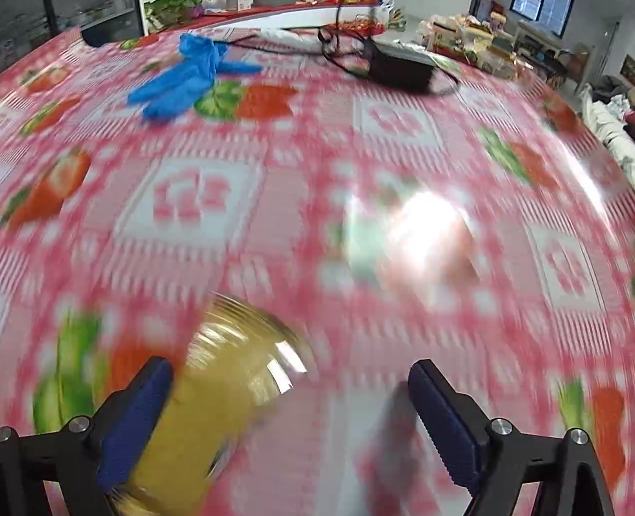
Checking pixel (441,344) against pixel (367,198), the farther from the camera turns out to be pixel (367,198).
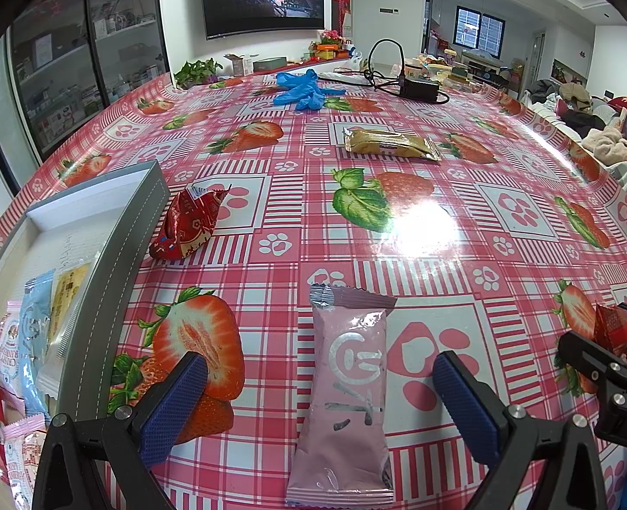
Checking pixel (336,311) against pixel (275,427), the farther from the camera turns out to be pixel (336,311).
